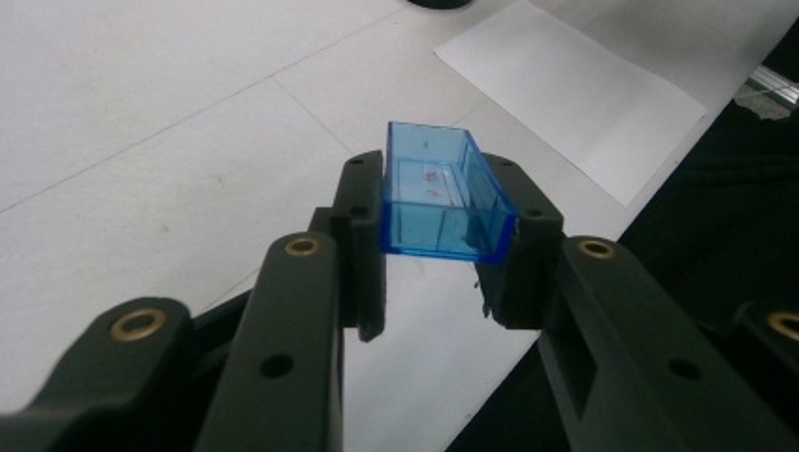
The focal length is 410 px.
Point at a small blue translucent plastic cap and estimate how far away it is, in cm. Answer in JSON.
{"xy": [447, 209], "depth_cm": 8.8}
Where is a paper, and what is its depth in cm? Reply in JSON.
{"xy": [609, 113], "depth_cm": 25.8}
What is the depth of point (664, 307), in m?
0.064
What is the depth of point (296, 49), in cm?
24.8
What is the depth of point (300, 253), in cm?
7.8
